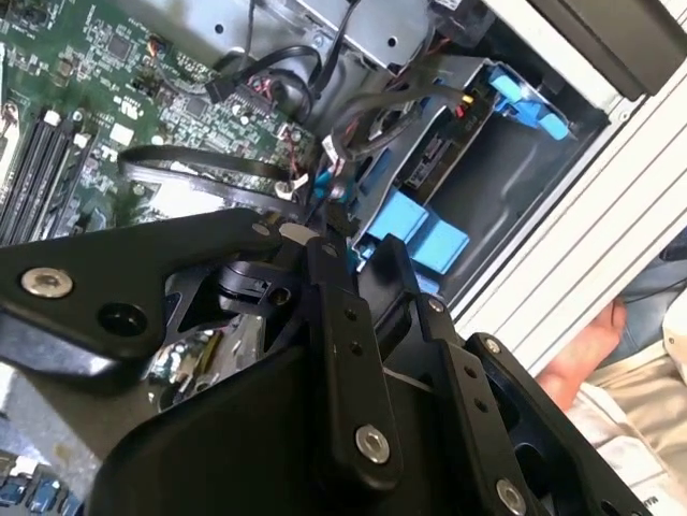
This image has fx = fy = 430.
What distance separates pixel x=352, y=353 from the camera? Reply in plain English.

Pixel x=352, y=353 sits about 8.1 centimeters away.

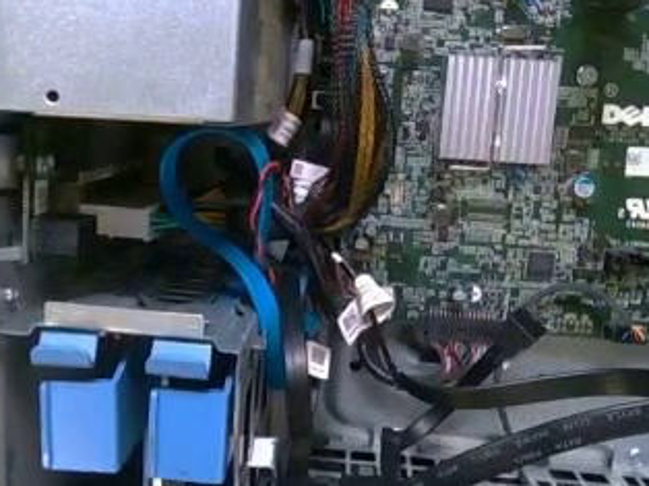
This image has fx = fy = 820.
What distance separates pixel x=364, y=137 from the camera? Reply in plain English.

Pixel x=364, y=137 sits about 26.5 centimeters away.

